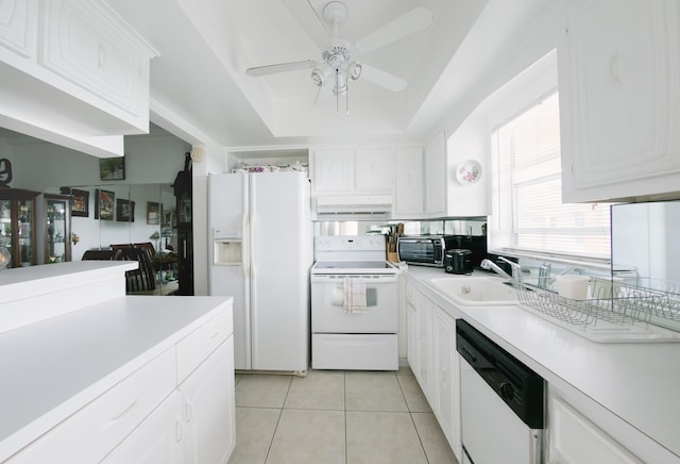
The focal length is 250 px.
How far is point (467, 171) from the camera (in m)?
2.123
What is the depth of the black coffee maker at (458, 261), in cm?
207.6
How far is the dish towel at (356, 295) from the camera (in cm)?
221.1
